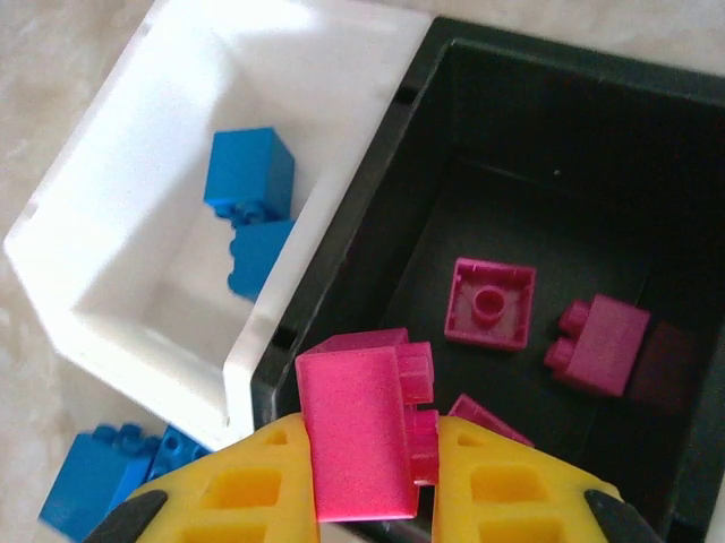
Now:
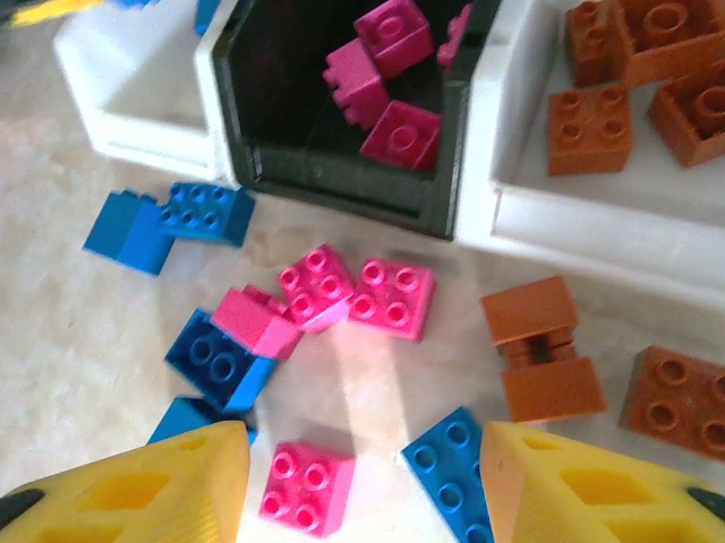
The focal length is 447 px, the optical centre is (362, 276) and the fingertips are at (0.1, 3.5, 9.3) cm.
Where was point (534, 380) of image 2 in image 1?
out of view
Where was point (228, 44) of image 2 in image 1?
[280, 377]
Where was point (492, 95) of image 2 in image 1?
out of view
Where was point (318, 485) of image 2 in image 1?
out of view
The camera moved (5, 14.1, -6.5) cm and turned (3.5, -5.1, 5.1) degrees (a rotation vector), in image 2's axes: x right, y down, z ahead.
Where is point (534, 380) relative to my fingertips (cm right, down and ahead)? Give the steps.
In image 1: out of view, so can't triangulate
Estimated depth: about 16.0 cm
Right of the camera = (x - centre x) * depth / focal length = (534 - 362) * 16.0 / 447 = 6.2 cm
Down from the camera = (y - centre y) * depth / focal length = (380 - 276) * 16.0 / 447 = 3.7 cm
From the fingertips = (right, down, depth) - fingertips = (6.2, 3.7, 16.0) - (0.1, 3.5, 9.3) = (6.1, 0.2, 6.7) cm
If I closed now, would that point be between the fingertips? no
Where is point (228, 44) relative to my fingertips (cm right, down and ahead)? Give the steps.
In image 1: (280, 377)
Lens distortion: small
Without the rotation = (280, 377) rotated by (-3.5, 5.1, -5.1) degrees = (330, 410)
Parallax in y = 410 - 44 = 366 px
Pixels from centre = 410 - 276 = 134 px
Depth = (focal length * move down - pixels from centre * move ahead) / parallax = (447 * 14.1 - 134 * (-6.5)) / 366 = (6302.7 - (-871)) / 366 = 7173.7 / 366 = 19.6 cm
Right of the camera: about -6.0 cm
Down from the camera: about -10.3 cm
From the fingertips = (right, down, depth) - fingertips = (-6.0, -10.3, 19.6) - (0.1, 3.5, 9.3) = (-6.1, -13.8, 10.3) cm
If I closed now, would that point be between the fingertips? no
